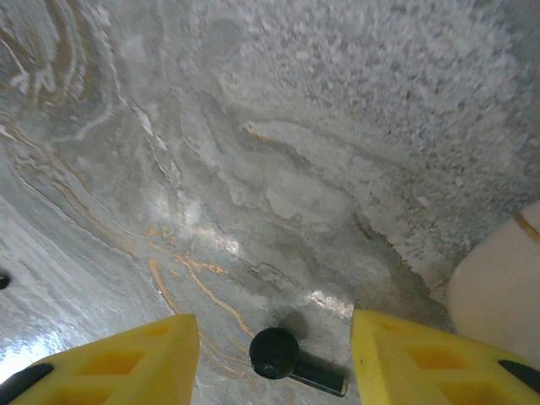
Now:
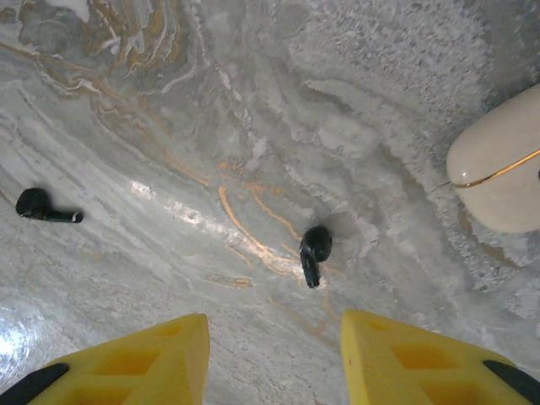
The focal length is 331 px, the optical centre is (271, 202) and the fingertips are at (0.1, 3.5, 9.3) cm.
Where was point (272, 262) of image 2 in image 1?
[219, 360]
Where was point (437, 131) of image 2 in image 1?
[441, 198]
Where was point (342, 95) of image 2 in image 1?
[296, 144]
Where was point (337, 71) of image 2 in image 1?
[287, 109]
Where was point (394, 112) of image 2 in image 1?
[372, 169]
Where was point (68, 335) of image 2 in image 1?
out of view
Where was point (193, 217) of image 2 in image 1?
[124, 293]
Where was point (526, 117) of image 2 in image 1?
out of view
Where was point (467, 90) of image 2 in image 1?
[488, 136]
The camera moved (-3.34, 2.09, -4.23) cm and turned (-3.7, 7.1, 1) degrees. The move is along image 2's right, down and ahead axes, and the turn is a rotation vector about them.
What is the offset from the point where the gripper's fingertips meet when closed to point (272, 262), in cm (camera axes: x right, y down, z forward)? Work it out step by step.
Same point in image 1: (219, 360)
Lens distortion: small
With the camera's turn undone = (219, 360) rotated by (3.7, -7.1, -1) degrees = (181, 340)
Disparity in x = 181 - 272 = -91 px
Pixels from centre = 181 - 271 = -90 px
Depth = (focal length · move right - pixels from centre · move ahead) / disparity = (331 · (-3.34) - (-90) · (-4.23)) / (-91) = (-1105.54 - 380.7) / (-91) = -1486.24 / (-91) = 16.3 cm
Right of the camera = (x - centre x) · depth / focal length = (272 - 271) · 16.3 / 331 = 0.0 cm
Down from the camera = (y - centre y) · depth / focal length = (262 - 202) · 16.3 / 331 = 3.0 cm
From the fingertips = (right, down, depth) - fingertips = (0.0, 3.0, 16.3) - (0.1, 3.5, 9.3) = (-0.1, -0.5, 7.0) cm
Is that point where the fingertips would close? no
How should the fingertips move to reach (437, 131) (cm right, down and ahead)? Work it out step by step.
Same point in image 1: (441, 198)
Lens distortion: small
With the camera's turn undone = (441, 198) rotated by (3.7, -7.1, -1) degrees = (392, 175)
Disparity in x = 392 - 437 = -45 px
Pixels from centre = 392 - 271 = 121 px
Depth = (focal length · move right - pixels from centre · move ahead) / disparity = (331 · (-3.34) - 121 · (-4.23)) / (-45) = (-1105.54 - (-511.83)) / (-45) = -593.71 / (-45) = 13.2 cm
Right of the camera = (x - centre x) · depth / focal length = (437 - 271) · 13.2 / 331 = 6.6 cm
Down from the camera = (y - centre y) · depth / focal length = (131 - 202) · 13.2 / 331 = -2.8 cm
From the fingertips = (right, down, depth) - fingertips = (6.6, -2.8, 13.2) - (0.1, 3.5, 9.3) = (6.5, -6.3, 3.9) cm
Is that point where the fingertips would close? no
